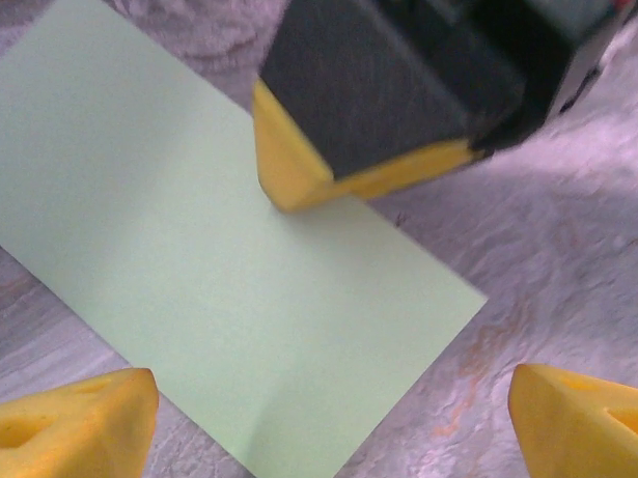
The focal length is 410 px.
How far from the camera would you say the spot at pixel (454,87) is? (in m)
0.087
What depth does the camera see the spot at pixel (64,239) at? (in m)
0.156
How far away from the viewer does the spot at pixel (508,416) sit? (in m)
0.166
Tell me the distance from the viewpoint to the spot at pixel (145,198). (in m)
0.152
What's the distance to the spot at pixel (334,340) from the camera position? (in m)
0.135
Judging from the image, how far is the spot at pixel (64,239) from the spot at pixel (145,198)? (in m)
0.037
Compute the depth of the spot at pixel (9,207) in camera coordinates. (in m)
0.159
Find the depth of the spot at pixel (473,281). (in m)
0.185
